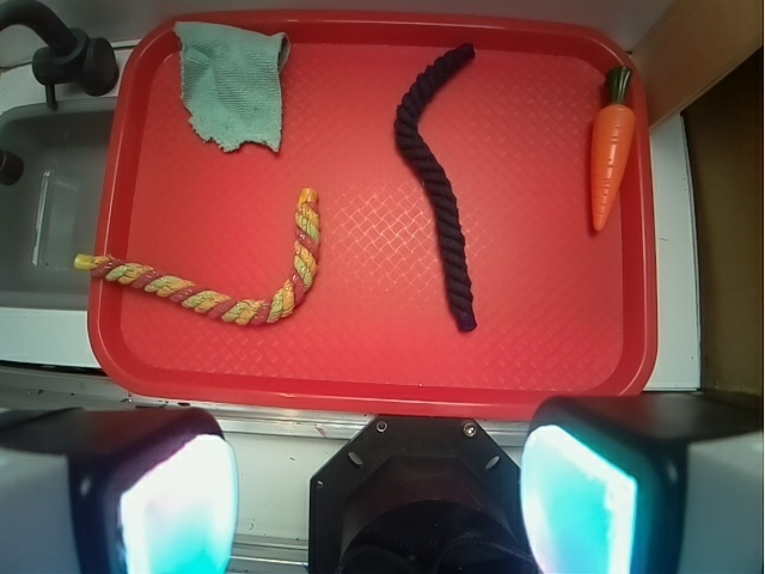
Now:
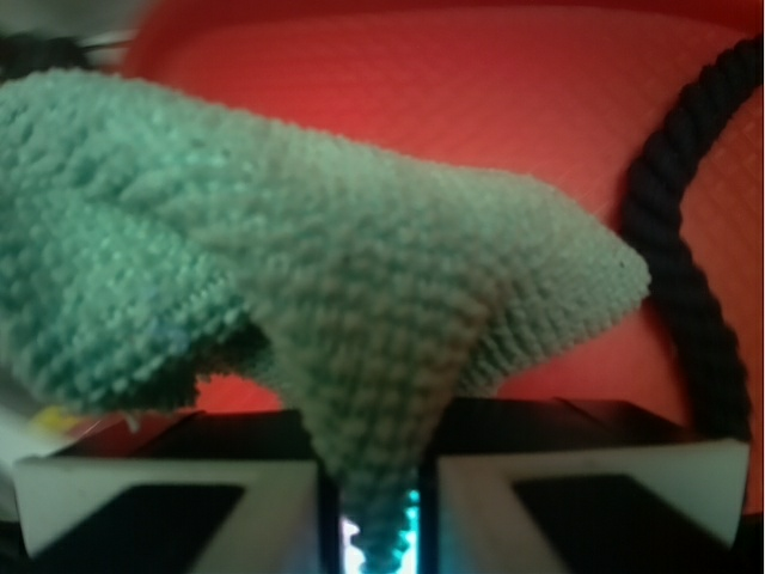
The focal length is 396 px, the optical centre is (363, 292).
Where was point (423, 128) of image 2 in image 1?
[317, 89]
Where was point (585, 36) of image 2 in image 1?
[387, 50]
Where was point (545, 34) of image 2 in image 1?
[370, 49]
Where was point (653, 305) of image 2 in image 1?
[419, 159]
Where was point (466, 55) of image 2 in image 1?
[336, 57]
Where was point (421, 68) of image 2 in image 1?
[315, 62]
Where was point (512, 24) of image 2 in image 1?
[356, 44]
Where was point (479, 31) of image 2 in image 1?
[341, 47]
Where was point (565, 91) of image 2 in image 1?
[379, 73]
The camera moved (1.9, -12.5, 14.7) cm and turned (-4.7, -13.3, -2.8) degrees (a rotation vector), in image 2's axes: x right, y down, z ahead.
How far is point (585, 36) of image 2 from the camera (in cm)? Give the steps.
Match in image 1: (387, 50)
Lens distortion: too large to triangulate
Estimated depth ≈ 13.0 cm
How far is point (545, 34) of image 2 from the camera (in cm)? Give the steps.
Match in image 1: (370, 49)
Lens distortion: too large to triangulate
Estimated depth ≈ 13.3 cm
